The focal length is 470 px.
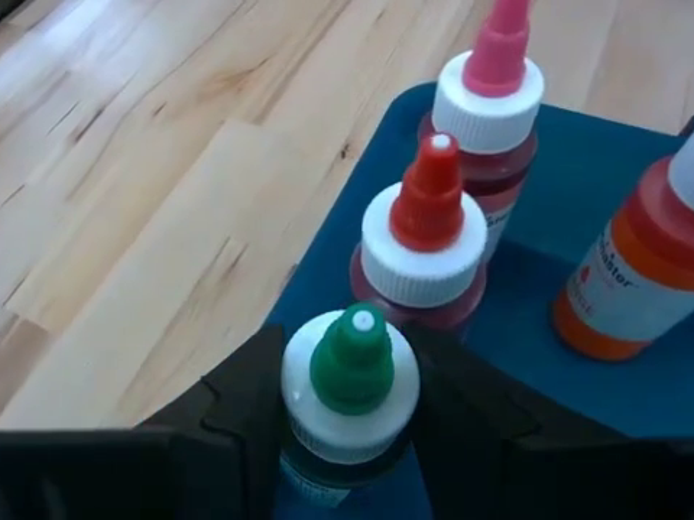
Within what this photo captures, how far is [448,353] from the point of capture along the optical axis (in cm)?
8.9

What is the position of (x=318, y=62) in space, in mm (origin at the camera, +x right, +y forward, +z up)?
(-18, 284, 120)

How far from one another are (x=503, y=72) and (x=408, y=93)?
0.056 m

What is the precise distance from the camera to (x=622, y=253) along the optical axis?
0.138 m

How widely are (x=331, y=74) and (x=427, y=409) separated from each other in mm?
236

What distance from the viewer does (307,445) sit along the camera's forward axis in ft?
0.292

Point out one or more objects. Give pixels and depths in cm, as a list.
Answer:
- green-capped bottle (349, 379): 8.0 cm
- red-capped bottle (424, 239): 9.7 cm

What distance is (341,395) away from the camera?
8.3 cm

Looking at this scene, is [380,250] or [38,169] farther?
[38,169]

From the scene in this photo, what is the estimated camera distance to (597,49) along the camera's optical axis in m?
0.273

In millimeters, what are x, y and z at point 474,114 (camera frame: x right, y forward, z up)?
(32, 120, 36)

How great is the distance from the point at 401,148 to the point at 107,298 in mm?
149

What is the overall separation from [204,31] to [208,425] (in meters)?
0.315

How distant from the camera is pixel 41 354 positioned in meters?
0.198

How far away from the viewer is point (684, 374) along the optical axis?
0.595 feet

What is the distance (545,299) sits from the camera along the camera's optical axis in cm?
19.9

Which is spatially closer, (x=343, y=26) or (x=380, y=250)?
(x=380, y=250)

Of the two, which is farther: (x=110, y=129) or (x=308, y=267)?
(x=110, y=129)
